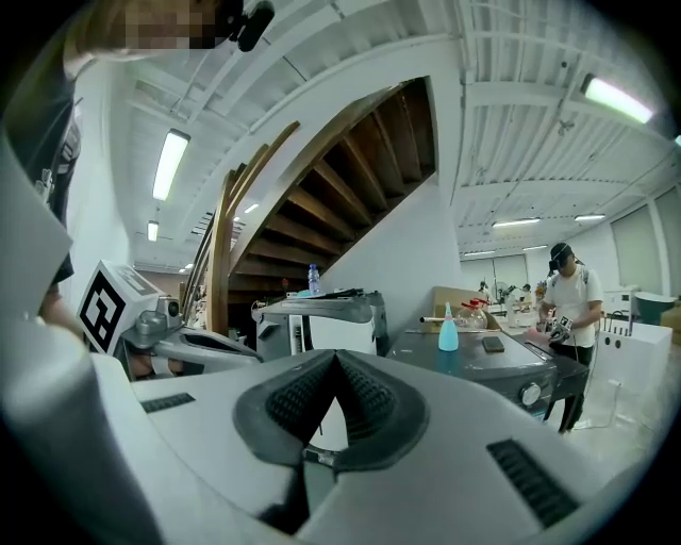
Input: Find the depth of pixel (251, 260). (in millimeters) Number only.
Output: 1505
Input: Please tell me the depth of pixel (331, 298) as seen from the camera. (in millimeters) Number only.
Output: 894
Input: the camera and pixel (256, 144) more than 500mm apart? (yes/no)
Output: yes
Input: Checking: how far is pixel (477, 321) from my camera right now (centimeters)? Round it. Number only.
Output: 92
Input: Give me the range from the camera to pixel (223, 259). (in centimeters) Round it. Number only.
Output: 128
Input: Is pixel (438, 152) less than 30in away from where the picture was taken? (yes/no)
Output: no
